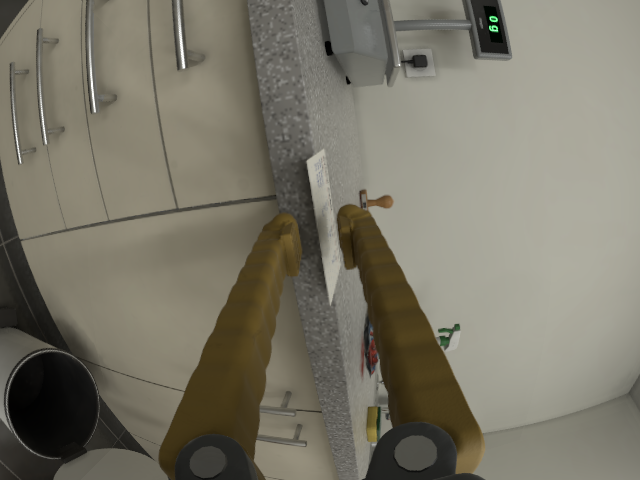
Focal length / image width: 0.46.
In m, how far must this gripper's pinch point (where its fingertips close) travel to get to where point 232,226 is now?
0.131

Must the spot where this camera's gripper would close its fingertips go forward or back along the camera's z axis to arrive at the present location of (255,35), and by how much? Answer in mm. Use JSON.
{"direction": "back", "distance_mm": 28}

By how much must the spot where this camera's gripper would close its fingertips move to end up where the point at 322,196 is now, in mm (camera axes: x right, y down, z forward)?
(3, -34, 19)

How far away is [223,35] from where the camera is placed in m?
0.243

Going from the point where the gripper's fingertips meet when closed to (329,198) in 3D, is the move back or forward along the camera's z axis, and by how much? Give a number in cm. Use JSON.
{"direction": "forward", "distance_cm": 5.1}

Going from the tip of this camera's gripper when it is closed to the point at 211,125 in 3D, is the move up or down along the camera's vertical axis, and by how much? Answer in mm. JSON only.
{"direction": "up", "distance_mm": 117}

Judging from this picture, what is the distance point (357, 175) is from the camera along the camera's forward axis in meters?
0.651

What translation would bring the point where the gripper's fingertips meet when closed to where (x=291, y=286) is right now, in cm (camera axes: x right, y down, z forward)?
(-3.2, 5.7, 10.2)

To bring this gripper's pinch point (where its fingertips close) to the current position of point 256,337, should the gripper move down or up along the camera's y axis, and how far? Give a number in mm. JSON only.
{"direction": "down", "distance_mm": 42}

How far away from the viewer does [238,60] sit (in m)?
0.252

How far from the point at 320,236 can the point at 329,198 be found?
0.063 m

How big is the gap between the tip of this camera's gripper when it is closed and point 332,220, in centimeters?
6.2

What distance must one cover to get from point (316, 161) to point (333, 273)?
106 mm

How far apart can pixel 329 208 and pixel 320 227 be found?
0.049 m

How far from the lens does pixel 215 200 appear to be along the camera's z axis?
0.313 metres

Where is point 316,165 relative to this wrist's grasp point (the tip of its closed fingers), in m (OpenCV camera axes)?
(-0.002, -0.057, 0.003)

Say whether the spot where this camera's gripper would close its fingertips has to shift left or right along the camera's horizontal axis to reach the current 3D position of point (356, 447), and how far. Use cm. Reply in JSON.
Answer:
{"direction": "right", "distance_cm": 6.1}

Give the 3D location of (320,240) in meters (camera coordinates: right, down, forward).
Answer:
(0.000, 0.000, 0.234)

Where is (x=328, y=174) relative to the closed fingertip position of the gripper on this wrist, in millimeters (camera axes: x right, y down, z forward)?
(9, -62, 58)

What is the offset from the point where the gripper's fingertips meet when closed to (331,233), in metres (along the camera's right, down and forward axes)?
(0.012, -0.003, 0.049)
